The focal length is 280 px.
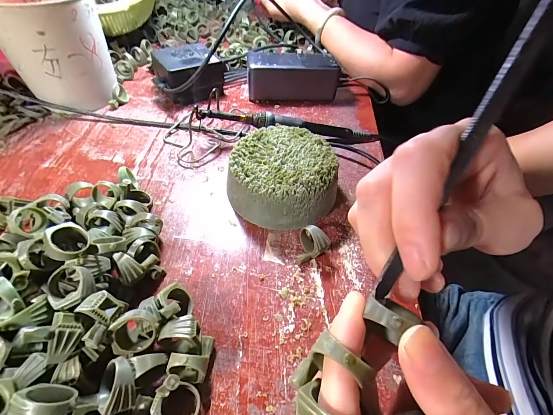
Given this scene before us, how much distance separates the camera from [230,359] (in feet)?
0.598

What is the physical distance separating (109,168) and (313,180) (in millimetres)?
219

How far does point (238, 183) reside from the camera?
0.804ft

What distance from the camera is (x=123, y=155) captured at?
31.0 cm

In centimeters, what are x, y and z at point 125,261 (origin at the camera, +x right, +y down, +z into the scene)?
(-10.8, 3.9, 19.9)

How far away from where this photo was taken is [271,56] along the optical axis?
0.398m

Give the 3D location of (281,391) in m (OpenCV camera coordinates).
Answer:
(0.003, 0.114, 0.173)

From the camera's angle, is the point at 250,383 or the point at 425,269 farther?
the point at 250,383

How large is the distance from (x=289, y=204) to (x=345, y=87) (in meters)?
0.284

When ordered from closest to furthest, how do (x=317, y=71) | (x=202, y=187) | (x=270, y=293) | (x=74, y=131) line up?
(x=270, y=293), (x=202, y=187), (x=74, y=131), (x=317, y=71)

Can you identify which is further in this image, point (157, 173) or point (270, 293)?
point (157, 173)

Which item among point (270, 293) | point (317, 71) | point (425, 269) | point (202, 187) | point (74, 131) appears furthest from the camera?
point (317, 71)

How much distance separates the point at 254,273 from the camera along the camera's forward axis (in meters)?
0.226

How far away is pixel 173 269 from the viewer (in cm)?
22.4

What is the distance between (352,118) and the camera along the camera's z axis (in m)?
0.395

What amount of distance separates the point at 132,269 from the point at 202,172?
0.132m

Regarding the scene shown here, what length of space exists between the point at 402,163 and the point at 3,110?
0.434 m

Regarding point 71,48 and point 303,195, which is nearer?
point 303,195

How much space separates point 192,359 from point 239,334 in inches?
1.60

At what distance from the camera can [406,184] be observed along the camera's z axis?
97 mm

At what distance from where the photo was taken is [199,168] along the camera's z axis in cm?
30.4

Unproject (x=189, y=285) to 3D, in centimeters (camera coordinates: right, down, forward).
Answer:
(-6.8, 6.1, 21.6)

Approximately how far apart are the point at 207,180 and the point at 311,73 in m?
0.219
